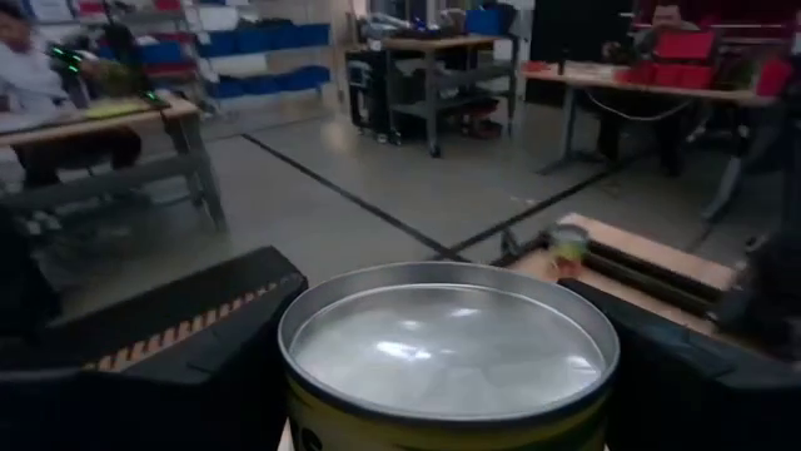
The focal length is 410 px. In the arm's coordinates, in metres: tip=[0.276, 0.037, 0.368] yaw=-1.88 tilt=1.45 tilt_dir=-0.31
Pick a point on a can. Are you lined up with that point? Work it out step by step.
Can: at (447, 351)
Going straight down, the gripper lands at: (440, 299)
Offset right in the picture ≈ -0.001 m
Offset up in the picture ≈ -0.020 m
Picture right, in the arm's axes = (cos(yaw), sin(yaw)) = (cos(-1.88), sin(-1.88)) = (-0.304, -0.953)
Picture up, in the arm's axes = (-sin(yaw), cos(yaw)) = (0.953, -0.304)
Move = offset right × picture right + offset up × picture up = -0.001 × (-0.304, -0.953) + (-0.020) × (0.953, -0.304) = (-0.019, 0.007) m
Goal = tip + move = (0.276, 0.037) + (-0.019, 0.007) = (0.257, 0.044) m
Distance to move = √((-0.019)² + 0.007²) = 0.02025 m
Lined up (within 0.02 m)? 0.02025 ≥ 0.02, so no
